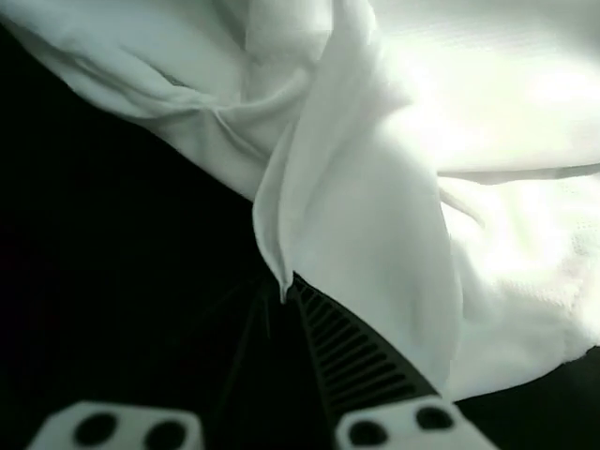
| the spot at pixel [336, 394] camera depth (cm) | 8.6 |
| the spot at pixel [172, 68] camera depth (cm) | 13.9 |
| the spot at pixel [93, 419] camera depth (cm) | 7.2 |
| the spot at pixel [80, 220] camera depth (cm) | 17.0 |
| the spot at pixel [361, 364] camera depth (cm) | 9.6 |
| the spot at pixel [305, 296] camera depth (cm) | 12.7 |
